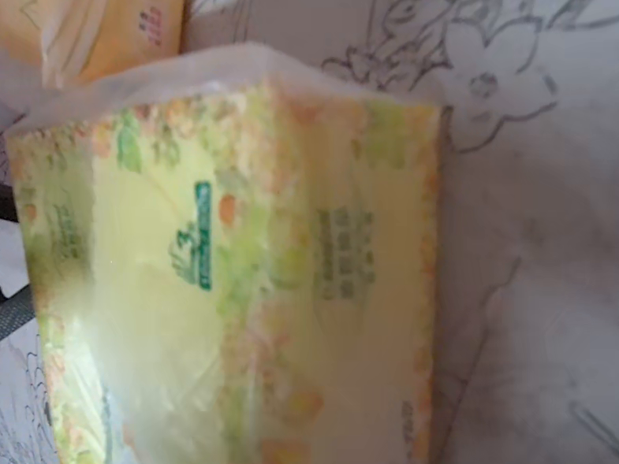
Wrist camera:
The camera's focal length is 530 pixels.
pixel (x=482, y=107) depth from viewpoint = 91 millimeters.
pixel (x=549, y=31) camera depth = 84 millimeters.
farther from viewpoint pixel (x=549, y=17) vs pixel (x=59, y=380) = Pixel (x=59, y=380).
distance between pixel (x=549, y=31) and pixel (x=243, y=206) = 50 millimeters.
which nearer pixel (x=514, y=188) vs pixel (x=35, y=226) = Pixel (x=514, y=188).
